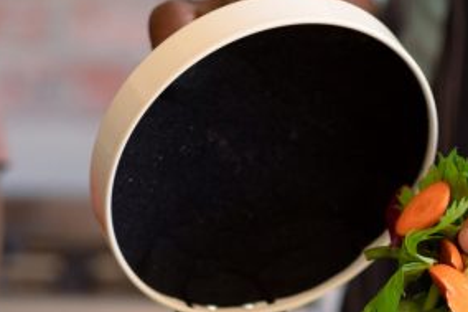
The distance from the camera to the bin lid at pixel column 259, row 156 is five feet.
